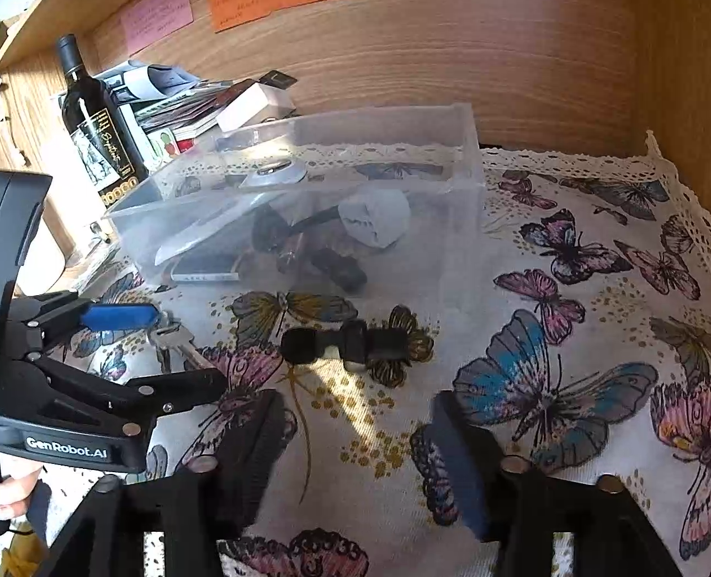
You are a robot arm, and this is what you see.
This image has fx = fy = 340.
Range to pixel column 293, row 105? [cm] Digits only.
39.4

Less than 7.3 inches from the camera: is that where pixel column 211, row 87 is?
no

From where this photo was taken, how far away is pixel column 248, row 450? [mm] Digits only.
79

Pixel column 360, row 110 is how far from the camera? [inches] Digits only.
10.2

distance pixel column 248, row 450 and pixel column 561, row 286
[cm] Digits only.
18.2

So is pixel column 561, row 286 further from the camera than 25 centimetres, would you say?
no

